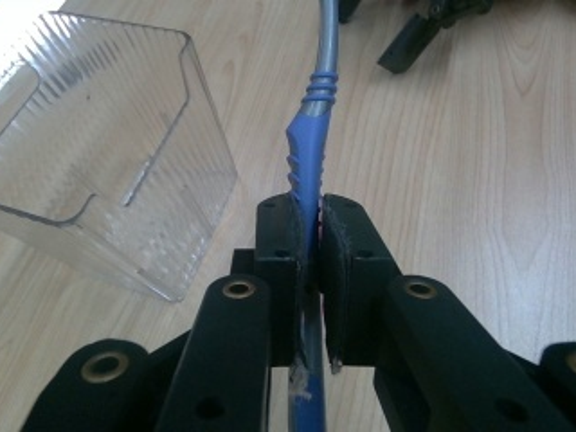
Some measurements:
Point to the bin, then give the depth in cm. (x=69, y=143), 23.5 centimeters
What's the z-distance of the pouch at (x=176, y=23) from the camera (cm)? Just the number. Not in the image.
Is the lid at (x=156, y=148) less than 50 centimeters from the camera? No lid in view.
